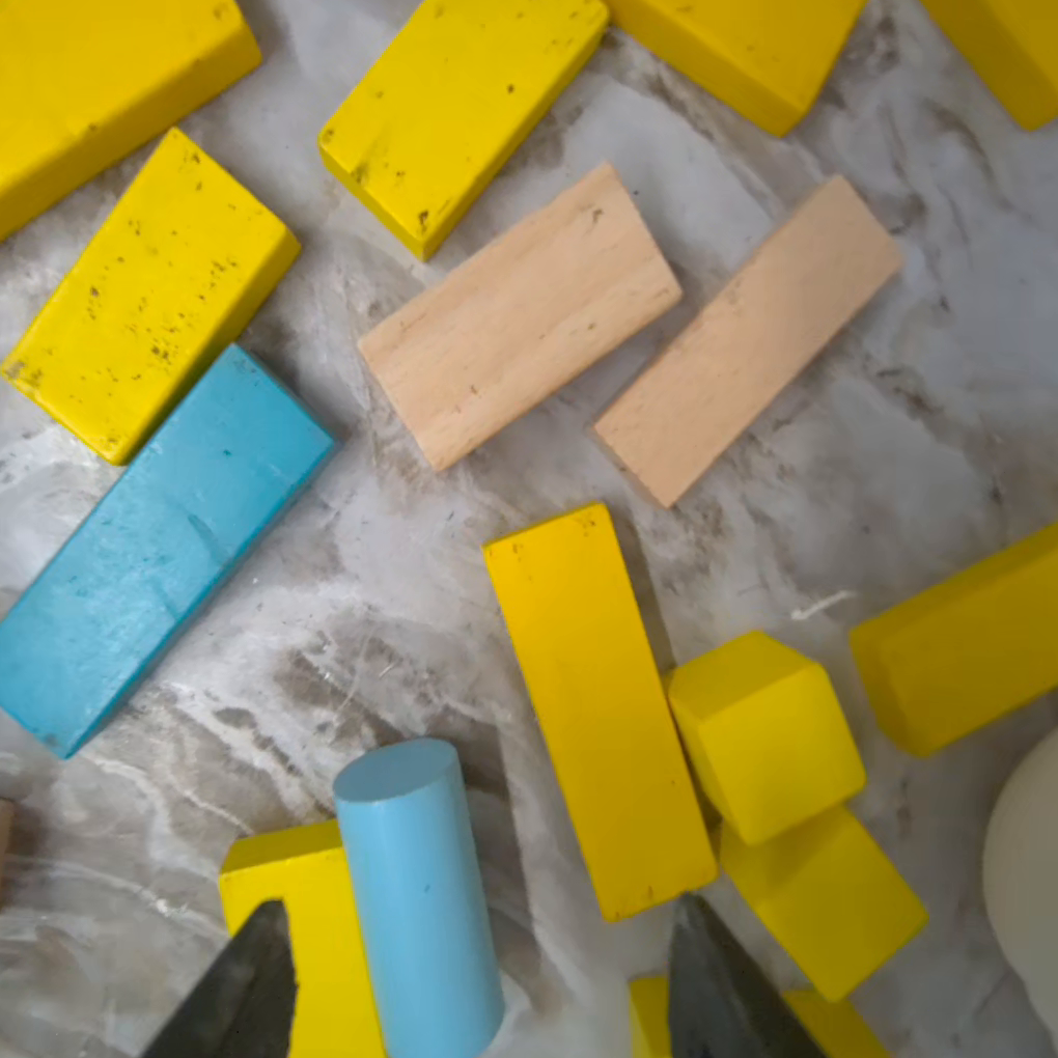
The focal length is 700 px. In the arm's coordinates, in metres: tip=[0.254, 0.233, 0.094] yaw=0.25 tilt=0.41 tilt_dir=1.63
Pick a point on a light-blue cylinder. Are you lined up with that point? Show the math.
Light-blue cylinder: pixel (417, 900)
Where the gripper would land: (464, 758)
Gap right in the image ≈ -0.010 m
Gap up in the image ≈ -0.024 m
Image right, in the arm's axes = (cos(yaw), sin(yaw)) = (cos(0.25), sin(0.25)) = (0.969, 0.247)
Image up, in the arm's axes = (-sin(yaw), cos(yaw)) = (-0.247, 0.969)
Move = gap right × image right + gap up × image up = -0.010 × (0.969, 0.247) + (-0.024) × (-0.247, 0.969) = (-0.004, -0.026) m
Target = tip + move = (0.254, 0.233) + (-0.004, -0.026) = (0.250, 0.207) m
Distance to move = √((-0.004)² + (-0.026)²) = 0.026 m
Lined up (within 0.02 m)? 0.026 ≥ 0.02, so no
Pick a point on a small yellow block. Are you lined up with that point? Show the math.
Small yellow block: pixel (328, 997)
Where the gripper would land: (464, 758)
Gap right in the image ≈ -0.031 m
Gap up in the image ≈ -0.053 m
Image right, in the arm's axes = (cos(yaw), sin(yaw)) = (cos(0.25), sin(0.25)) = (0.969, 0.247)
Image up, in the arm's axes = (-sin(yaw), cos(yaw)) = (-0.247, 0.969)
Move = gap right × image right + gap up × image up = -0.031 × (0.969, 0.247) + (-0.053) × (-0.247, 0.969) = (-0.017, -0.059) m
Target = tip + move = (0.254, 0.233) + (-0.017, -0.059) = (0.237, 0.174) m
Distance to move = √((-0.017)² + (-0.059)²) = 0.061 m
Lined up (within 0.02 m)? 0.061 ≥ 0.02, so no
